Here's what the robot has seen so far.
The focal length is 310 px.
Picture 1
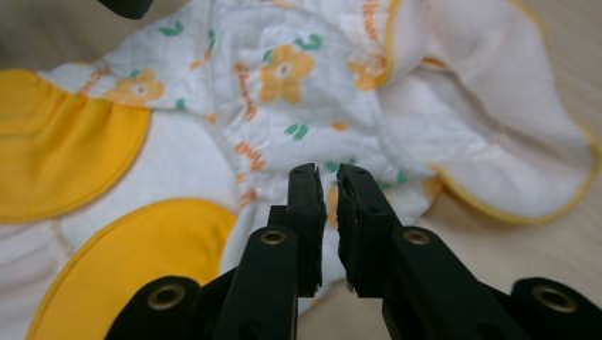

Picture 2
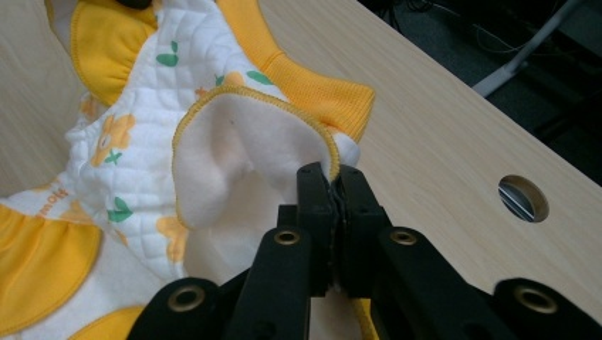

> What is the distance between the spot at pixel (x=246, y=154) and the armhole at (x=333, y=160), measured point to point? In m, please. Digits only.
0.039
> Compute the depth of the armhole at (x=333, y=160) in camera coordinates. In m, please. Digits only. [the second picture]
0.101
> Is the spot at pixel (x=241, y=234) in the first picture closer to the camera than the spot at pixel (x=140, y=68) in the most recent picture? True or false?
True.
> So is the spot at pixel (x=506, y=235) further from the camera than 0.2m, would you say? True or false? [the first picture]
False.
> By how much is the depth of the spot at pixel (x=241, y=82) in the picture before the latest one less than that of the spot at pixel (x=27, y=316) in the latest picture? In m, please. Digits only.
0.031
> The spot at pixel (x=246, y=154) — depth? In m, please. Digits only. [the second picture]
0.122
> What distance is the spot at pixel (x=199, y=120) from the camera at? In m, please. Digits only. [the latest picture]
0.111
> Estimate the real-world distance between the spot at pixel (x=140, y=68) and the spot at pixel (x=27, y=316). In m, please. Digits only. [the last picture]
0.163
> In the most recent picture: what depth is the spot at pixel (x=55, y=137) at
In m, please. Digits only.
0.248
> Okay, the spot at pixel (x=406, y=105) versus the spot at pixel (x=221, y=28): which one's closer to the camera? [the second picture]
spot at pixel (x=221, y=28)
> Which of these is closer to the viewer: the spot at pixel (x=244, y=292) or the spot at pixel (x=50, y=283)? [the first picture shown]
spot at pixel (x=244, y=292)
